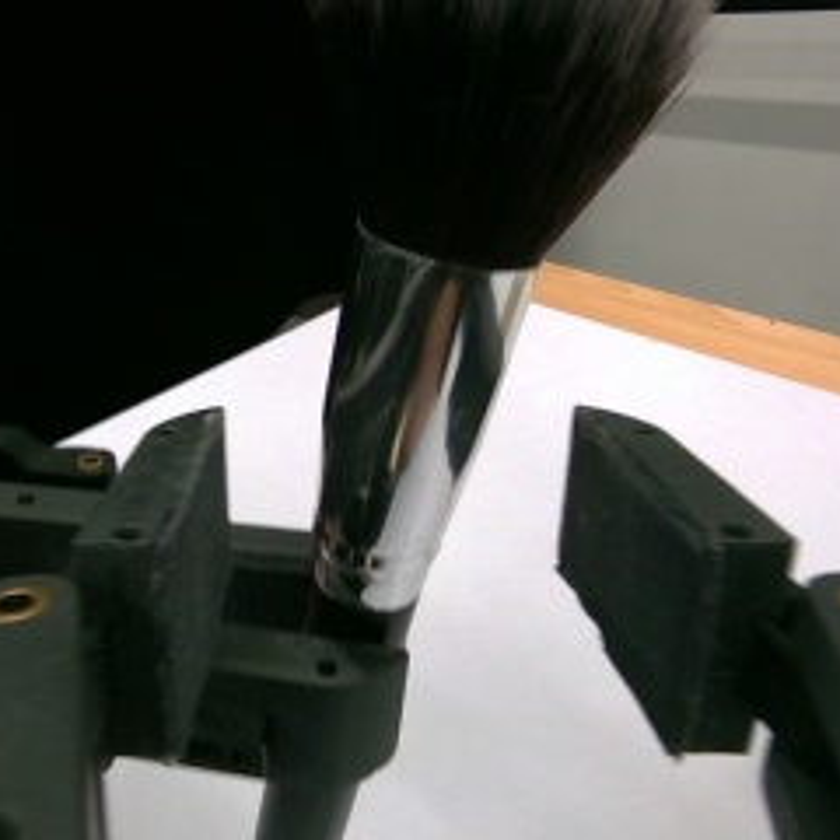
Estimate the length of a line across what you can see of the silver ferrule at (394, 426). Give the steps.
Physical size ≈ 1.9 cm
Endpoints: (325, 408), (474, 447)
Size in the image = √((474 - 325)² + (447 - 408)²) = 154 px
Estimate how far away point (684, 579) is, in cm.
7.3
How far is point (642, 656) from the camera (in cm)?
8.2
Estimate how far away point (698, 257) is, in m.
1.511
